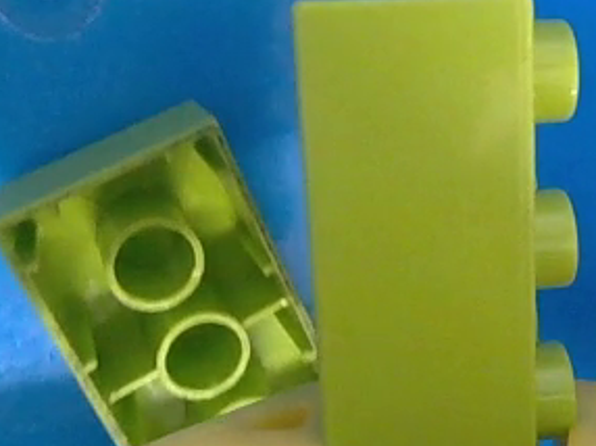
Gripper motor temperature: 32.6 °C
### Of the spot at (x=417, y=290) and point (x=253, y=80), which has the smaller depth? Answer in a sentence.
Of the spot at (x=417, y=290) and point (x=253, y=80), nearest the camera position is the spot at (x=417, y=290).

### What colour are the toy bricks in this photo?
The toy bricks are lime green.

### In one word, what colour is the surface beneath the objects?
Blue

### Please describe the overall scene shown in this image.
Two lime green toy building bricks lie close together on a blue surface. The brick on the left shows its hollow underside with round tubes inside, while the one on the right lies on its side with its studs pointing to the right. Part of a pale yellowish object is visible along the bottom edge.

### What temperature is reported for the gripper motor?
The reported gripper motor temperature is 32.6 °C.

